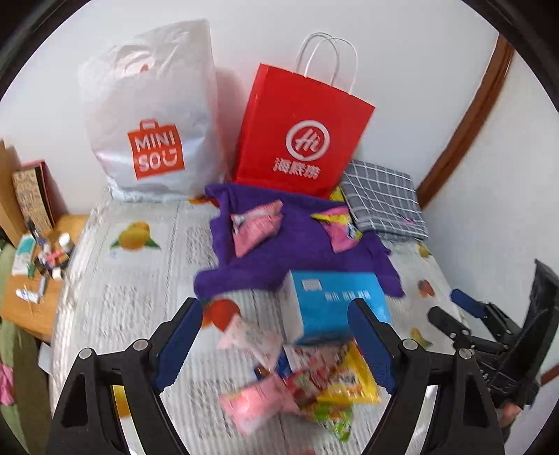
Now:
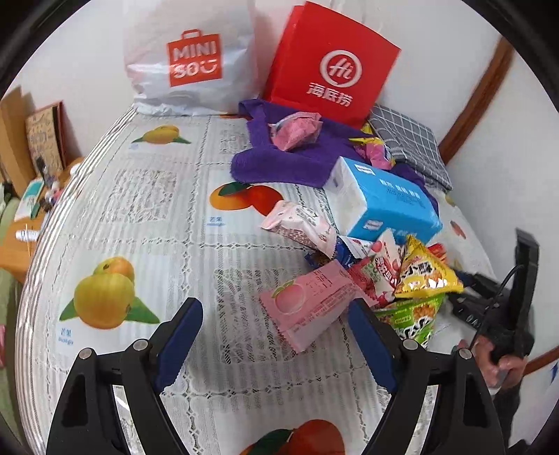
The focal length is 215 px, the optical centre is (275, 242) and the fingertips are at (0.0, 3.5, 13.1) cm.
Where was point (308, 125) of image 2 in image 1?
[266, 225]
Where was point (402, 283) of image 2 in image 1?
[328, 390]
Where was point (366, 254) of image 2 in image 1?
[302, 366]
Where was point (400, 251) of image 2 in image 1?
[338, 354]
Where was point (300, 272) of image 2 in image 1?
[249, 381]
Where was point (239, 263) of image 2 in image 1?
[204, 375]
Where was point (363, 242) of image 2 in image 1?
[304, 350]
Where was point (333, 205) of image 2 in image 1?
[283, 312]
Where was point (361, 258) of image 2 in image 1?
[296, 371]
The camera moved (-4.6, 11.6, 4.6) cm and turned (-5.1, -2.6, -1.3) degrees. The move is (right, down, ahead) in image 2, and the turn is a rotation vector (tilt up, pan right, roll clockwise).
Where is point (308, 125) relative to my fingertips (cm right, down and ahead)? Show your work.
In image 1: (266, 225)
Lens distortion: too large to triangulate
Depth by eye ≈ 27.8 cm
Right of the camera ≈ 4.9 cm
Down from the camera ≈ -17.0 cm
From the fingertips = (right, down, depth) - fingertips = (4.9, -17.0, 27.8) - (0.0, 3.5, 13.1) = (4.9, -20.5, 14.7) cm
Between the fingers? no
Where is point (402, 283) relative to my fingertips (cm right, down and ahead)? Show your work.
In image 1: (328, 390)
Lens distortion: too large to triangulate
Depth by eye ≈ 16.1 cm
Right of the camera ≈ 11.1 cm
Down from the camera ≈ 3.6 cm
From the fingertips = (right, down, depth) - fingertips = (11.1, 3.6, 16.1) - (0.0, 3.5, 13.1) = (11.1, 0.1, 3.0) cm
Between the fingers? no
